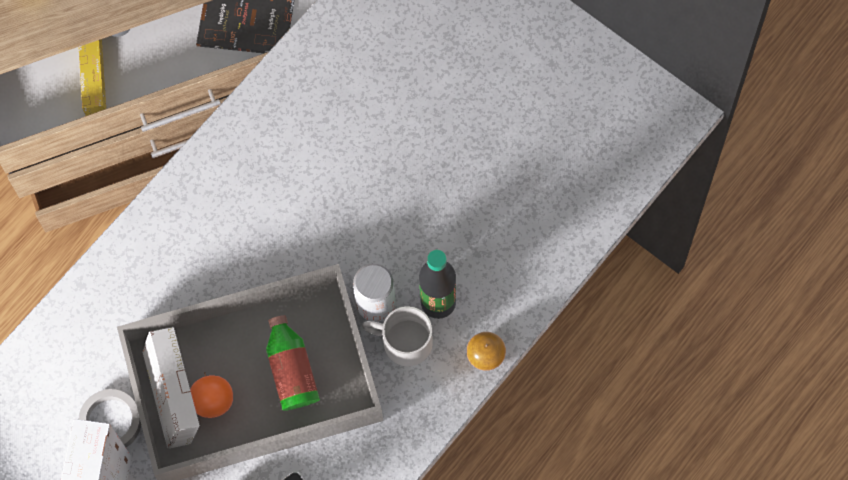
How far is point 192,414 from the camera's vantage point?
3.34 m

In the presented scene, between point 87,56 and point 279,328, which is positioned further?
point 87,56

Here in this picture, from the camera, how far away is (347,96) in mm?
3620

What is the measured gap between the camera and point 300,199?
355.9cm

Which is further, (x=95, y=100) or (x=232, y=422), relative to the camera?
(x=95, y=100)

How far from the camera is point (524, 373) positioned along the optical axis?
4374mm

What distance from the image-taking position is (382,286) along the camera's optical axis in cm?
337.8

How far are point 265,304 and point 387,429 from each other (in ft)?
0.98

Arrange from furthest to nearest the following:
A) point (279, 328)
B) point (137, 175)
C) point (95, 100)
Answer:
point (137, 175) → point (95, 100) → point (279, 328)

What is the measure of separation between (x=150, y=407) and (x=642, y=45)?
3.449 feet

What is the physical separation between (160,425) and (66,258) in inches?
44.40

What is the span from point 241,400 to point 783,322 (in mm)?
1435

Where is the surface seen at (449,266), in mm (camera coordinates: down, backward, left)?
(43, -3347, -41)

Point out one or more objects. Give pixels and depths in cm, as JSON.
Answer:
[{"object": "mug", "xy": [404, 335], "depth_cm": 347.3}, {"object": "bottle", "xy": [290, 366], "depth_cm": 337.4}]

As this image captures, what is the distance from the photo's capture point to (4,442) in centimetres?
343.0

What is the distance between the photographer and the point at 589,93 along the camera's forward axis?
3.61m

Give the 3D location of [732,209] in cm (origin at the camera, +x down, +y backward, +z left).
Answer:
(-6.6, -448.4, -66.7)

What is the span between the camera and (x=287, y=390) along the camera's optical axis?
3370 millimetres
